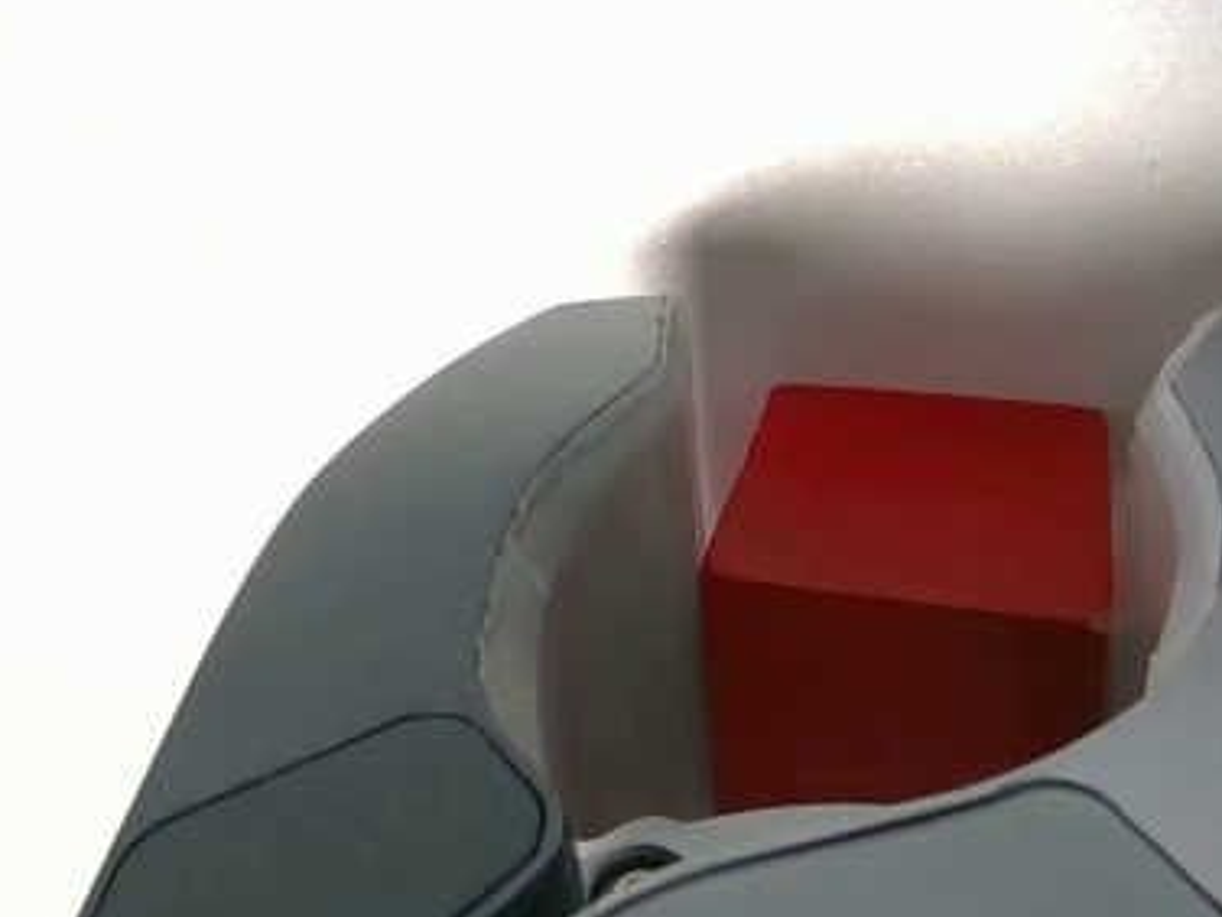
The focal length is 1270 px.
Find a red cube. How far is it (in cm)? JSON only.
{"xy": [905, 573], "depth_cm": 12.1}
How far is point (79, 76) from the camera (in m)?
0.162
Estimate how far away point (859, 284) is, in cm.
14.9
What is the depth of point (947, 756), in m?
0.123
